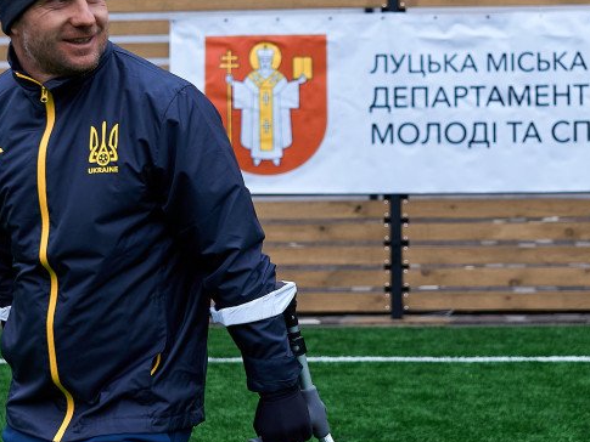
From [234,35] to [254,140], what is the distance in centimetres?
73

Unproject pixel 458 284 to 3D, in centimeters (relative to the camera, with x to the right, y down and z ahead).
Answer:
(111, 43, 876)

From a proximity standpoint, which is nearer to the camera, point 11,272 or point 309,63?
point 11,272

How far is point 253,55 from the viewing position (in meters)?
8.74

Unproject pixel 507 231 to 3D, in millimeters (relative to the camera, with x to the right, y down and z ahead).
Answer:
(1439, 70, 8688)

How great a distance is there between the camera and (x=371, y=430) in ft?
19.0

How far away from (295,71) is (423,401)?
310 cm

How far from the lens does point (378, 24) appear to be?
863 cm

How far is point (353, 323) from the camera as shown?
877 cm

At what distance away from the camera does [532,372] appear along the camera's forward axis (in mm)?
6968

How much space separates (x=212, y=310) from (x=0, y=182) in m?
0.55

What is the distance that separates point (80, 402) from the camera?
8.26ft

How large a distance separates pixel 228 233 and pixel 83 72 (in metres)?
0.43

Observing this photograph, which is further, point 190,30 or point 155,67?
point 190,30

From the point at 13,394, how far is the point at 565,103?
255 inches

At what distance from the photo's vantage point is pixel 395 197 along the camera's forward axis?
8.77 metres

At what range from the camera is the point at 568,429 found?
5.70m

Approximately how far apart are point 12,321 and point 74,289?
205 millimetres

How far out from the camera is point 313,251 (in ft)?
28.9

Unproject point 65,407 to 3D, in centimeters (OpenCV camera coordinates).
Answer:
(-44, 36, 255)

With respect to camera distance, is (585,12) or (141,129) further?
(585,12)
